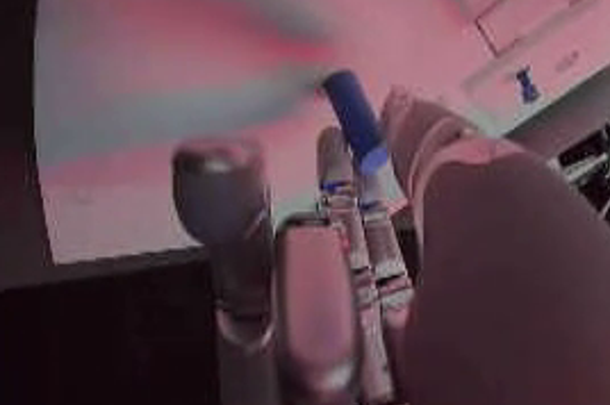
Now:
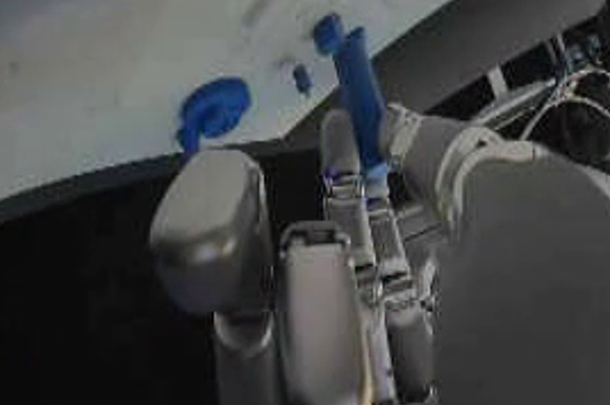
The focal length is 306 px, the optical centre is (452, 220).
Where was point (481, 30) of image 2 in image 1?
[556, 130]
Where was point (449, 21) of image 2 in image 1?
[534, 127]
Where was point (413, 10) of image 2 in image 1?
[511, 123]
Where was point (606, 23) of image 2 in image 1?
out of view
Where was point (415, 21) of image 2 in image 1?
[510, 131]
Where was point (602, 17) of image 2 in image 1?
out of view
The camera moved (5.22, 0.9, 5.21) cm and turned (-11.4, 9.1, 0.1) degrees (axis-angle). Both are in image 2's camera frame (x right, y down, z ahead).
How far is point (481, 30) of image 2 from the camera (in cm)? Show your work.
Same point in image 1: (556, 130)
Lens distortion: too large to triangulate
Estimated depth: about 41.7 cm
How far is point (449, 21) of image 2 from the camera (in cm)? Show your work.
Same point in image 1: (534, 127)
Lens distortion: too large to triangulate
Estimated depth: about 34.0 cm
